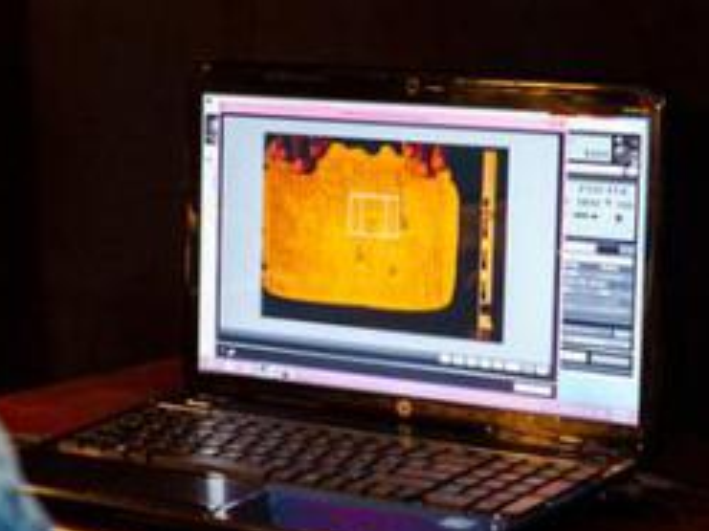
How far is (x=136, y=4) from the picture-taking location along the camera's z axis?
2.24 metres

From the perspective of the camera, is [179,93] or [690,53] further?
[179,93]

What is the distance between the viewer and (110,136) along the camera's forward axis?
2.31m

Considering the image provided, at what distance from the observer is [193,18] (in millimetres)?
2202

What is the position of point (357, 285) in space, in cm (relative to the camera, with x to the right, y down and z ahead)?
(0, 2, 188)

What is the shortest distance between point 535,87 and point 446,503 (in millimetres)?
348

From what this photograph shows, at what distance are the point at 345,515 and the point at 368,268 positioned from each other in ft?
0.99

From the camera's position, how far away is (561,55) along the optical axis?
1964mm

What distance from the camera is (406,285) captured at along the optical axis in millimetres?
1854

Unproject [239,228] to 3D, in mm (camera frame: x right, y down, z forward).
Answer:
(-98, -32, 1932)

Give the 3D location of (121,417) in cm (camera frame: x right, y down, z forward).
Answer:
(-20, 13, 191)

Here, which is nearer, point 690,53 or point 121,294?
point 690,53

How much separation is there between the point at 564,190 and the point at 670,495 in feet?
0.81

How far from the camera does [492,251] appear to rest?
5.96 ft

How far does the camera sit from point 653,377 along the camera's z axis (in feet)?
5.72

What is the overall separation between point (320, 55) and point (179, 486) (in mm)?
556

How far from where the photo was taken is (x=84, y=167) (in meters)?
2.34

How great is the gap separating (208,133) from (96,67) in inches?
15.7

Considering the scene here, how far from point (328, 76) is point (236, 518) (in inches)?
16.4

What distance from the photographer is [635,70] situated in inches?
75.8

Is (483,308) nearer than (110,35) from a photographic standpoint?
Yes
